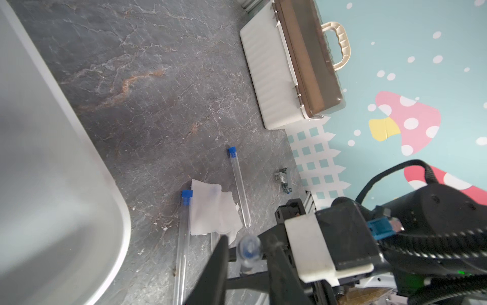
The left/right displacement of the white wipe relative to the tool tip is 5 centimetres left.
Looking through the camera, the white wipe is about 29 centimetres away.
